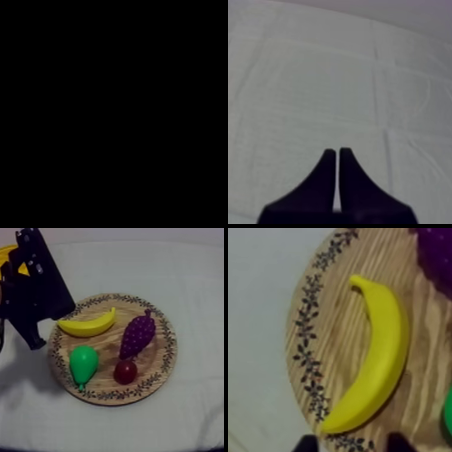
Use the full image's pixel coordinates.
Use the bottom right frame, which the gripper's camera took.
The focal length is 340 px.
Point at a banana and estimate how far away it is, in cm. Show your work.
Position in the image: (375, 355)
Opposite edges: (356, 429), (385, 286)
Apparent size = √((385 - 356)² + (429 - 286)²) = 146 px
True size ≈ 13.6 cm
Distance = focal length × true size / apparent size = 340 × 13.6 / 146 = 31.7 cm
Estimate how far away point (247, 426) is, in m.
0.37
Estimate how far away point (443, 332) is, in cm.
31.4
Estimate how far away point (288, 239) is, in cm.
39.7
